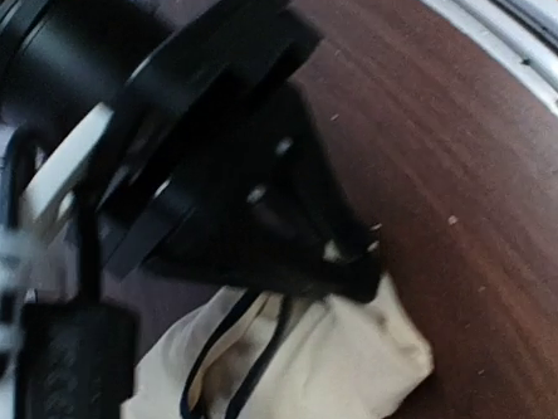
**Question:** camera to the surface at (456, 417) distance pls
a) 12.3 centimeters b) 19.7 centimeters c) 31.5 centimeters d) 50.3 centimeters
**Answer:** a

**Question:** camera to the surface at (533, 213) distance pls
a) 22.1 centimeters b) 4.0 centimeters c) 12.5 centimeters d) 7.1 centimeters
**Answer:** c

**Question:** camera to the surface at (218, 315) distance pls
a) 20.4 centimeters b) 11.5 centimeters c) 6.5 centimeters
**Answer:** a

**Question:** camera to the surface at (504, 8) distance pls
a) 15.7 centimeters b) 9.8 centimeters c) 6.2 centimeters d) 3.9 centimeters
**Answer:** a

**Question:** camera to the surface at (50, 16) distance pls
a) 9.3 centimeters b) 13.2 centimeters
**Answer:** a

**Question:** camera to the surface at (182, 374) distance pls
a) 11.3 centimeters b) 20.6 centimeters
**Answer:** b

